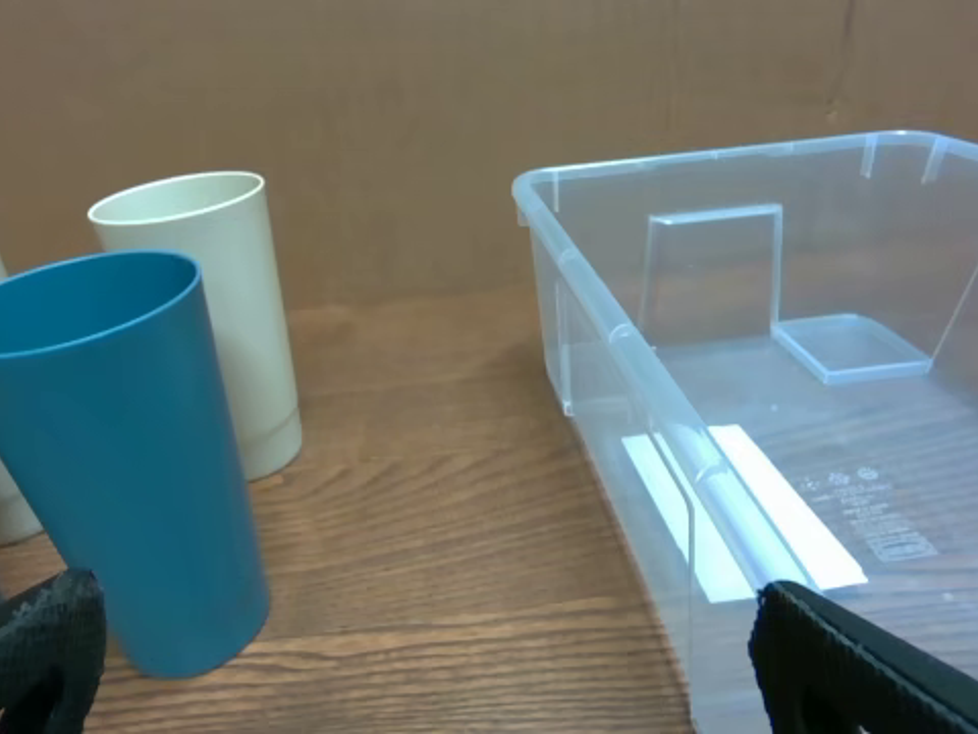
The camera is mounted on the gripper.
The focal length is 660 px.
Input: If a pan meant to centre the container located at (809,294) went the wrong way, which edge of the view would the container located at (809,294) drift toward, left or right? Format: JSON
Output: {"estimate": "right"}
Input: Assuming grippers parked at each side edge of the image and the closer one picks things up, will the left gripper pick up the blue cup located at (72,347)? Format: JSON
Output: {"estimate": "yes"}
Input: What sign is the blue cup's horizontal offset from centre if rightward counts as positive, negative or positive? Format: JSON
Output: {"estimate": "negative"}
